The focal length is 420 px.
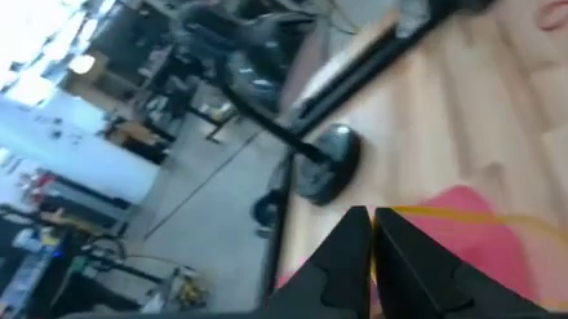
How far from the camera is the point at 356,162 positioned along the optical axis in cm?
57.3

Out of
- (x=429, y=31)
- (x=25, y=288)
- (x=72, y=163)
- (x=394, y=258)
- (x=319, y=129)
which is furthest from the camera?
(x=72, y=163)

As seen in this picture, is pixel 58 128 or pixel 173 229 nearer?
pixel 173 229

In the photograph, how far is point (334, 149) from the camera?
1.946ft

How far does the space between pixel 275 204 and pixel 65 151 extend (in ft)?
17.409

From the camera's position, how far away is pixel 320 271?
0.231 ft

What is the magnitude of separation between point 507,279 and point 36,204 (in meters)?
5.825

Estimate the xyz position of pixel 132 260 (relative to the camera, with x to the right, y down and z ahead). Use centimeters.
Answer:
(-162.7, 109.3, 478.2)

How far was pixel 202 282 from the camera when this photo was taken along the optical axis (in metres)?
3.204

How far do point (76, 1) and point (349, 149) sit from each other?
520.6cm

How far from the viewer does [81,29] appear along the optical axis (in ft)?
16.367

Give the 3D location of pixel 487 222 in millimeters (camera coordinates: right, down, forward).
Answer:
(167, 52, 326)

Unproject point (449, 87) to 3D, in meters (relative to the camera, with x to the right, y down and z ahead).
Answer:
(0.200, -0.087, 0.482)

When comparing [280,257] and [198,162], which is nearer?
[280,257]

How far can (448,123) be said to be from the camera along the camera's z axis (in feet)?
1.488

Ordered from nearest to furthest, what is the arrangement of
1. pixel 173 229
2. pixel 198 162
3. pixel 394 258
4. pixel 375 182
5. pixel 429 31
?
pixel 394 258, pixel 375 182, pixel 429 31, pixel 173 229, pixel 198 162

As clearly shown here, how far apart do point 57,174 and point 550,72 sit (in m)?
5.777

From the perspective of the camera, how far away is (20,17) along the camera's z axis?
15.773 ft

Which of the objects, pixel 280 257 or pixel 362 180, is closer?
pixel 362 180

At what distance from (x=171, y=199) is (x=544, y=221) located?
199.79 inches

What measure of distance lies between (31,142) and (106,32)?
1617 millimetres

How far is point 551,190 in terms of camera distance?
0.310m

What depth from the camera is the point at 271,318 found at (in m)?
0.037
